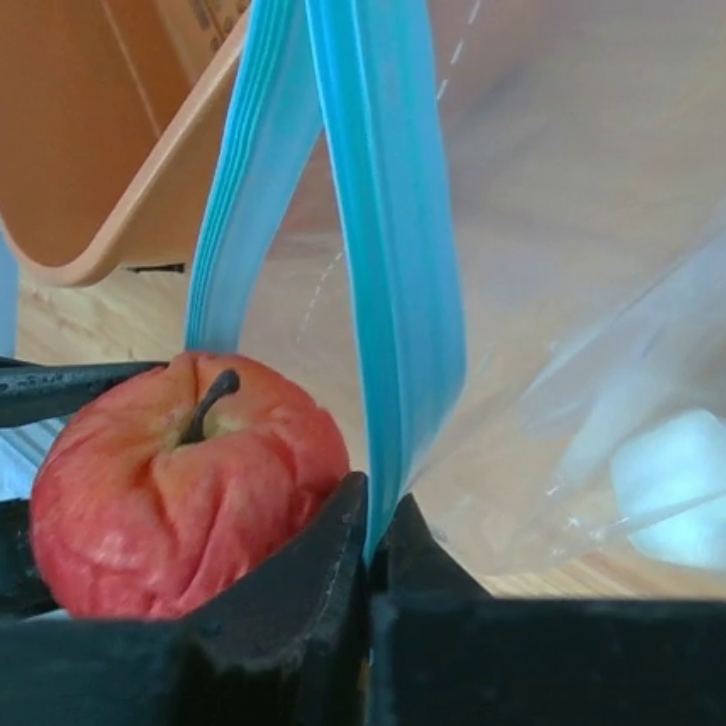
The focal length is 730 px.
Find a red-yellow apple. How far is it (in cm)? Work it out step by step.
Position in the image: (194, 467)
Edges: (44, 578), (302, 390)
Size in pixels = sqrt((302 - 44)^2 + (578 - 390)^2) = 319 px
Physical size ≈ 5.9 cm
Distance = focal length * physical size / size in pixels = 730 * 5.9 / 319 = 13.5 cm
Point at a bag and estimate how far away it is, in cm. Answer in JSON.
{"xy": [709, 224], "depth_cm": 29.9}
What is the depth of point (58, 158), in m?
0.370
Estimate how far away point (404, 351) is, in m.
0.108
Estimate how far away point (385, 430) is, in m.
0.111
